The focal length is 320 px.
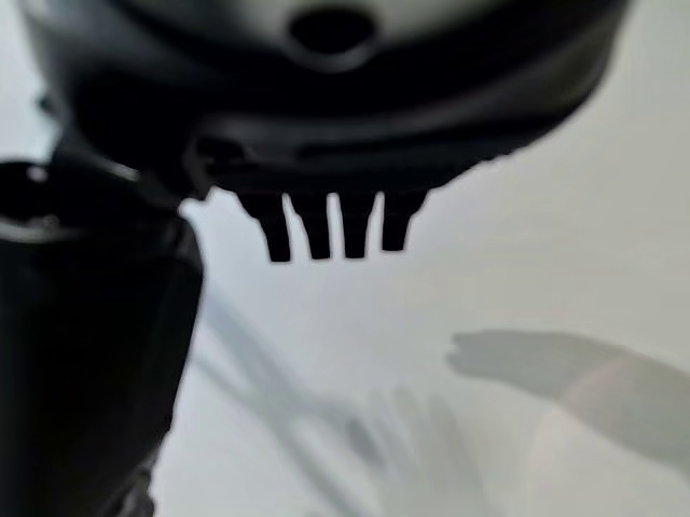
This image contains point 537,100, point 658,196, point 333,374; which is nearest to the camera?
point 537,100

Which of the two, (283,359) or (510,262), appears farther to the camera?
(283,359)

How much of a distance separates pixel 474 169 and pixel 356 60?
206 millimetres

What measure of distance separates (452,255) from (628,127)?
125mm

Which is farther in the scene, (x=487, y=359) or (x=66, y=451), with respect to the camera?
(x=487, y=359)

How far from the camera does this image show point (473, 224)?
0.757 ft

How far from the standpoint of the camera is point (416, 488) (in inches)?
10.56

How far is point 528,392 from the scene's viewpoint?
0.749 ft

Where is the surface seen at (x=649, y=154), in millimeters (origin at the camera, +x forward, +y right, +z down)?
(190, 180, -68)

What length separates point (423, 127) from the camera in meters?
0.054

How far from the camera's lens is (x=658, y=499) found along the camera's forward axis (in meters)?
0.205

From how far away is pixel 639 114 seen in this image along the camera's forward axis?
19.0 centimetres

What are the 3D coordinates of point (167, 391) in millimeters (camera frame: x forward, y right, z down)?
(77, -42, 29)

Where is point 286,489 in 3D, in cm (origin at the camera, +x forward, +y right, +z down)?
(31.9, -5.6, 21.6)

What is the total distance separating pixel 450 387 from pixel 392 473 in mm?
95

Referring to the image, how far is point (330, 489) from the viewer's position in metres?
0.300

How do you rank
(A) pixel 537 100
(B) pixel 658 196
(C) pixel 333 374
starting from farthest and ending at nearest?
(C) pixel 333 374 → (B) pixel 658 196 → (A) pixel 537 100

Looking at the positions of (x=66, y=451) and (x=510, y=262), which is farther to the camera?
(x=510, y=262)

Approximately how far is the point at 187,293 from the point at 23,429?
4.0cm

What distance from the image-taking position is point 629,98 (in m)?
0.191

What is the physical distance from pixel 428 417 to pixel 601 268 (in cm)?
16.0

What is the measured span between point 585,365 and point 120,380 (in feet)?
0.839

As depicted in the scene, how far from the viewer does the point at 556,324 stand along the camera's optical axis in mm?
218
